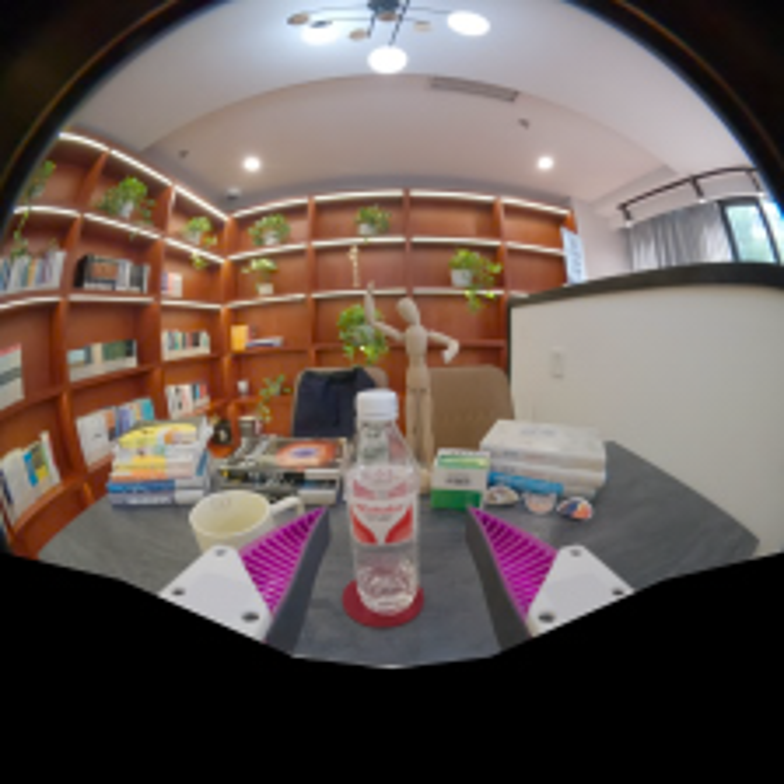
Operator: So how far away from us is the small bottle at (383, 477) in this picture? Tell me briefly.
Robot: The small bottle at (383, 477) has a depth from the camera of 22.0 centimeters.
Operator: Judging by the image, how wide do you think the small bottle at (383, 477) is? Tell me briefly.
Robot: To grasp the small bottle at (383, 477), the gripper must open about 5.5 centimeters.
